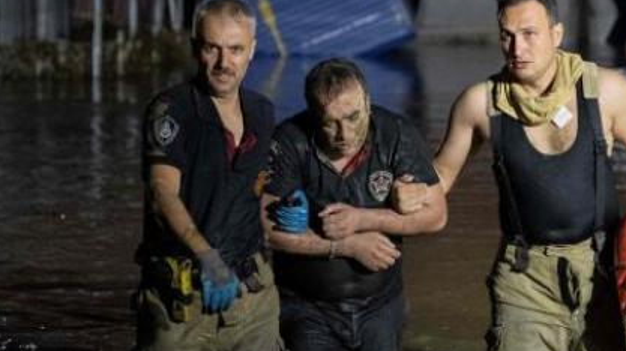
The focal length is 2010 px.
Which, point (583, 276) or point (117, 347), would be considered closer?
point (583, 276)

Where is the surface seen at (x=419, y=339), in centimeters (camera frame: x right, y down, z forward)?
(52, 80, 975)

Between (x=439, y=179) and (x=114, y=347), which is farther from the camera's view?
(x=114, y=347)

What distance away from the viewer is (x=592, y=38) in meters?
41.2

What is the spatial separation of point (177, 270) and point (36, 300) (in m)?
4.34

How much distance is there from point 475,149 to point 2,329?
12.1 ft

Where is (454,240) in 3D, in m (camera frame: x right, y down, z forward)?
(0.91, 0.42, 13.01)

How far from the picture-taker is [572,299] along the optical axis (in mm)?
6987

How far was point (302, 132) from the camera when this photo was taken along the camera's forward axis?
273 inches

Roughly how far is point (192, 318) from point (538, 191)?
127cm

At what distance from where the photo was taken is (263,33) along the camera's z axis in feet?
116

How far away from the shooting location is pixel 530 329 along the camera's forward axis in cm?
699

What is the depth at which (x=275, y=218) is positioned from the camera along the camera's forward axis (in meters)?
6.84

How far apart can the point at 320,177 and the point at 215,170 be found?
1.39ft

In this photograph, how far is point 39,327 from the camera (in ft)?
33.0

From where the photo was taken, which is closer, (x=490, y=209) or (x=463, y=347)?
(x=463, y=347)

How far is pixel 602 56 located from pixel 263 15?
5997mm

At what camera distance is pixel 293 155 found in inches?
271

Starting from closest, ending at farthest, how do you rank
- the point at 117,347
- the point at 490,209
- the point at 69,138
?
the point at 117,347
the point at 490,209
the point at 69,138

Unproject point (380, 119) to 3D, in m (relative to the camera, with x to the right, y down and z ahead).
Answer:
(0.23, -0.20, 6.95)

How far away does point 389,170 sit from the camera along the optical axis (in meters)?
6.88

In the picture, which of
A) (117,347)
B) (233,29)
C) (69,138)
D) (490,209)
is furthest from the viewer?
(69,138)

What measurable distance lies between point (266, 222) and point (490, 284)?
2.75 ft
